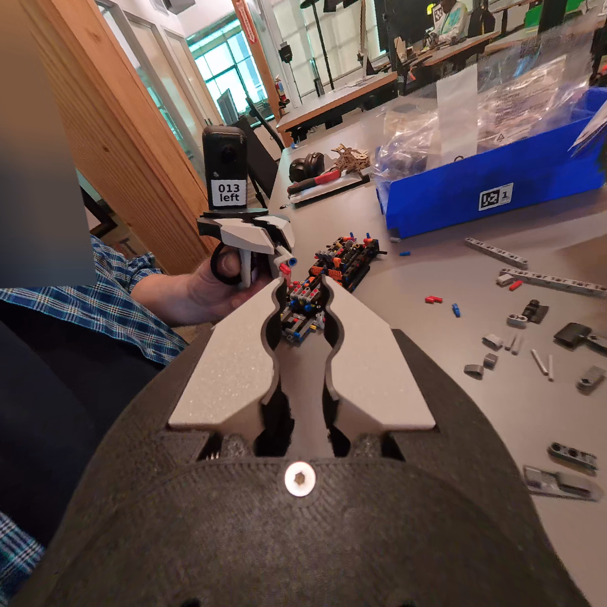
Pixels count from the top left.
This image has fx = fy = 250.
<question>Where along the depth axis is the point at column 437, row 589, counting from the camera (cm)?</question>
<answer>About 3.8 centimetres.</answer>
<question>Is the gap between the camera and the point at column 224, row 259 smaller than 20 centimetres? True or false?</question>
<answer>False.</answer>
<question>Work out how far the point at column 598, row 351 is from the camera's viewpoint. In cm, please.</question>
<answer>About 21.4 centimetres.</answer>
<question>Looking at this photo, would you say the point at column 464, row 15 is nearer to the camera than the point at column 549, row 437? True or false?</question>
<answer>False.</answer>
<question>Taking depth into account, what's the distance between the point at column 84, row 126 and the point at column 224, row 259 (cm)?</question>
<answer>About 54.5 centimetres.</answer>
